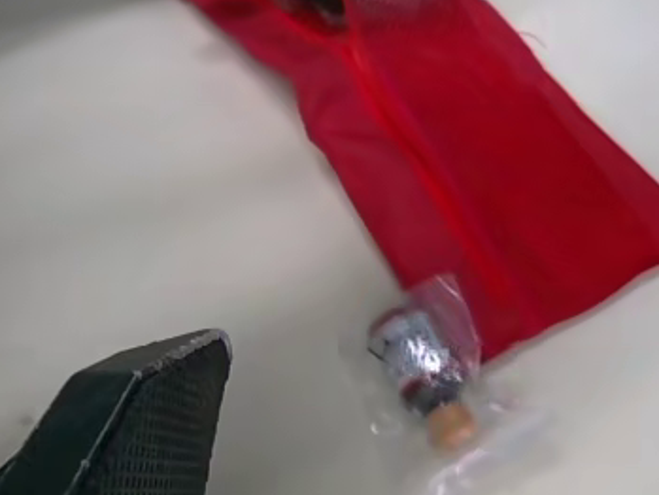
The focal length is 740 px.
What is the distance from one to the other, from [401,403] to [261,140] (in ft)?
0.531

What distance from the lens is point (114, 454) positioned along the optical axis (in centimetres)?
6.9

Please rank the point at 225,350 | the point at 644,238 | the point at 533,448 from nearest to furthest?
the point at 225,350, the point at 533,448, the point at 644,238

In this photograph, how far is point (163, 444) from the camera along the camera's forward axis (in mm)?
79

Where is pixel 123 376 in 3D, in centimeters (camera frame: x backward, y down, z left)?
(-7.9, 1.4, 2.1)

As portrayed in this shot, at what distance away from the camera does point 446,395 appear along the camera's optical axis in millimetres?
303

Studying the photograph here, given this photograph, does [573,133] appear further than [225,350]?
Yes

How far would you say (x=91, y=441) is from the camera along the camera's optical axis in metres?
0.068

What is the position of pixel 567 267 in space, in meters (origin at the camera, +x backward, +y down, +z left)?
(-0.359, 0.009, -0.118)

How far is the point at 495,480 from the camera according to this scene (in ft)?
0.950

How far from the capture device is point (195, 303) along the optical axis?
330 millimetres

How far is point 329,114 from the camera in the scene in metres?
0.402

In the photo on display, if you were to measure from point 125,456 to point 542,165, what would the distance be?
14.26 inches

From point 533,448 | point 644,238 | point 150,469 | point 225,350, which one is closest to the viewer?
point 150,469

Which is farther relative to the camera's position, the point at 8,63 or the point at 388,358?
the point at 8,63

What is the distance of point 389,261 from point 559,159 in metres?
0.124

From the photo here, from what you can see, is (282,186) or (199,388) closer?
(199,388)

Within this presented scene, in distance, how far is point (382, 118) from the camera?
1.332 feet

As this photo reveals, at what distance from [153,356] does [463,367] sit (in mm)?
236

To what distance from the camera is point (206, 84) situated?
1.365 feet

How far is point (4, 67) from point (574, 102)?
0.312m

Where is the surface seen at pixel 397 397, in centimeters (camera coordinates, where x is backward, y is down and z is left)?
(-31.0, 6.3, -2.9)

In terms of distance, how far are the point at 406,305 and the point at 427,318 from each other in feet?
0.049
